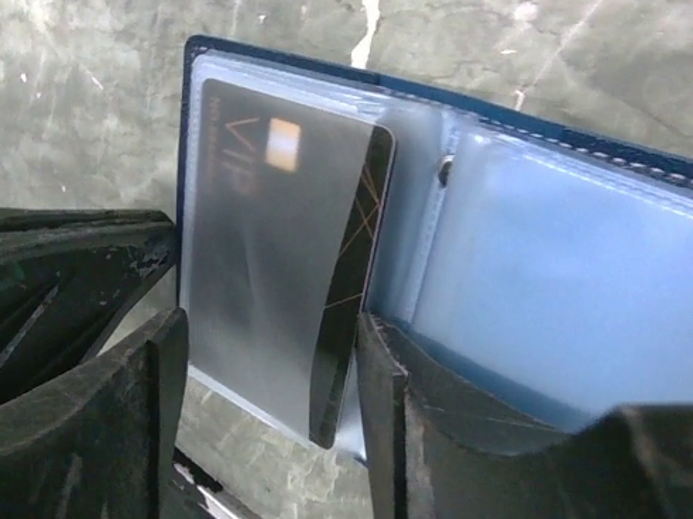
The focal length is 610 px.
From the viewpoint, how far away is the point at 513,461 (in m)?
0.046

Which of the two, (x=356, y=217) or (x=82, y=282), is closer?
(x=356, y=217)

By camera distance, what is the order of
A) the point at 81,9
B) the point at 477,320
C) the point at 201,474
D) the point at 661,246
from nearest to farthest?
the point at 661,246, the point at 477,320, the point at 81,9, the point at 201,474

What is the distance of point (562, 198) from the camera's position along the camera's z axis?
11.3 centimetres

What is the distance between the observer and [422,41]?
0.424ft

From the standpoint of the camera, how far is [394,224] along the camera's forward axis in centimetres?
13.4

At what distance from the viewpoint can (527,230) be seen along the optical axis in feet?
0.386

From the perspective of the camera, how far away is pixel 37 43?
0.211 metres

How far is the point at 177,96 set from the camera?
6.95 inches

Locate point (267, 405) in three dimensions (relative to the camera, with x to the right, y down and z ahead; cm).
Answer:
(-2.2, 4.0, 16.7)

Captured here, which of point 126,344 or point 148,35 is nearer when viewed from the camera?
point 126,344

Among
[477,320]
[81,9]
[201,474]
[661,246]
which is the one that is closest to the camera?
[661,246]

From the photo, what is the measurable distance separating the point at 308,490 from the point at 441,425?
128 millimetres

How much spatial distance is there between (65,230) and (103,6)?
0.076 metres

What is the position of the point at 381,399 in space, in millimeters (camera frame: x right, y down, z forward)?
(6, 24, 104)

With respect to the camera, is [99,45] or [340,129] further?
[99,45]

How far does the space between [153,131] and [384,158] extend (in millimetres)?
93

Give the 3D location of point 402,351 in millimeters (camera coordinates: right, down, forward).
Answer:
(10, 17, 115)

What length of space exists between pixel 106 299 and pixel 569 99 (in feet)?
0.434

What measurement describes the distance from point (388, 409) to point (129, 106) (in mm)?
141

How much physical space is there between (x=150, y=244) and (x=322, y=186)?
0.217 feet

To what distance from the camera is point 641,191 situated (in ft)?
0.347

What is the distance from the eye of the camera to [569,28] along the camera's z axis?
11.3 centimetres
